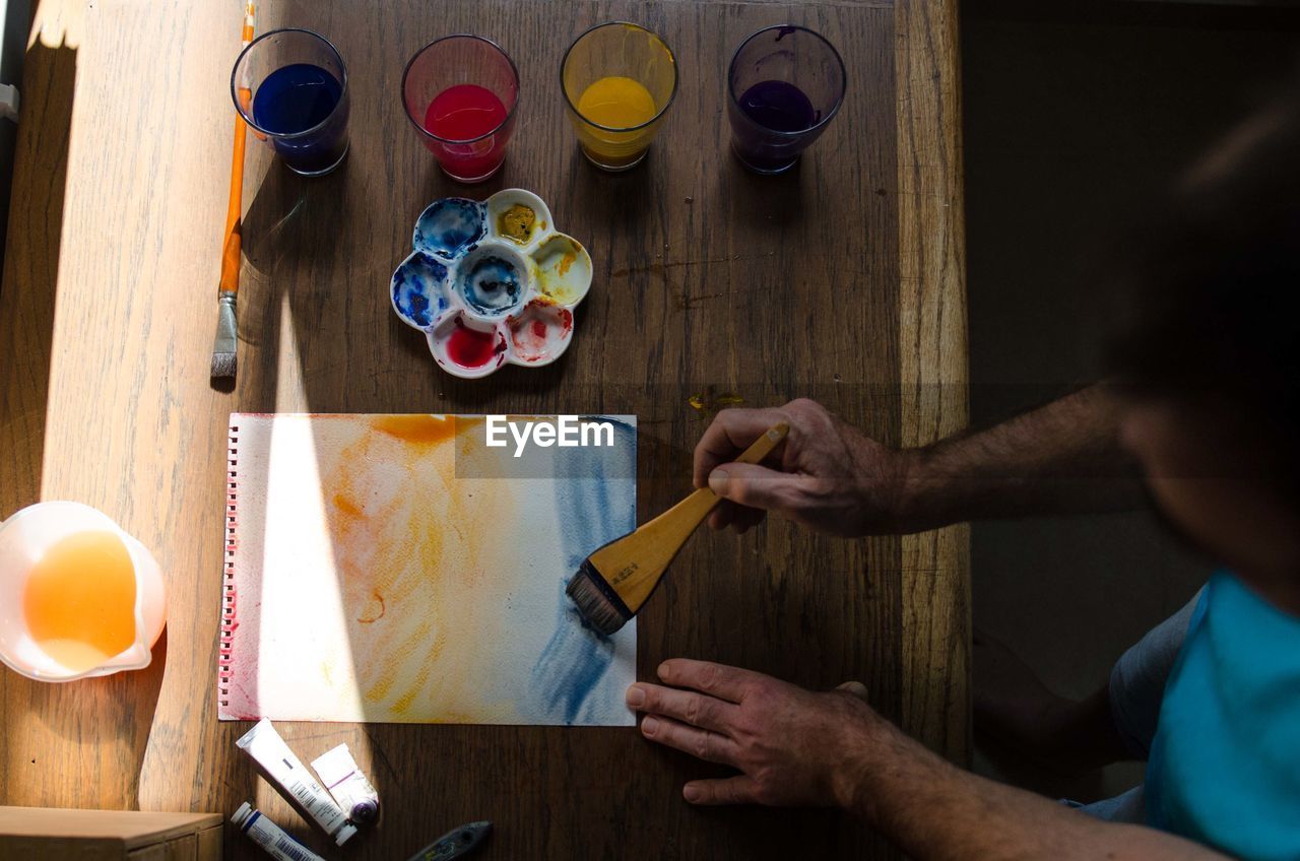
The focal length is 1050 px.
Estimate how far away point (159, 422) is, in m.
0.751
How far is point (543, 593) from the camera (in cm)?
73.8
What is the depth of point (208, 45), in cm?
77.7
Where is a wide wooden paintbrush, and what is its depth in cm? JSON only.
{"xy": [646, 551], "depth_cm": 71.7}
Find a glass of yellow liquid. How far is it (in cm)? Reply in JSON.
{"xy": [618, 91], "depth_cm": 74.8}
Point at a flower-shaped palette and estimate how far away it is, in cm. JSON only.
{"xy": [492, 282], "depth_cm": 74.5}
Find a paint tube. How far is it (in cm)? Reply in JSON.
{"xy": [296, 779], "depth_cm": 71.1}
